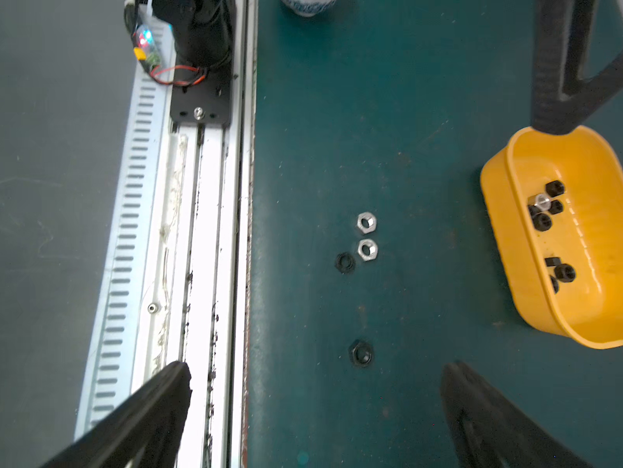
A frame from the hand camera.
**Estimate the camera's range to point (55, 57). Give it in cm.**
Looks like 32.4 cm.

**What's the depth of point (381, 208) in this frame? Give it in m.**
0.348 m from the camera.

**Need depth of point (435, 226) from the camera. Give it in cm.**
About 35.4 cm.

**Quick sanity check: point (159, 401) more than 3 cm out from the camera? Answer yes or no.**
Yes

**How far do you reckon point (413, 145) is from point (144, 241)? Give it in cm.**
About 36.8 cm apart.

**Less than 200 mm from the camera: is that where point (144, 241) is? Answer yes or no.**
No

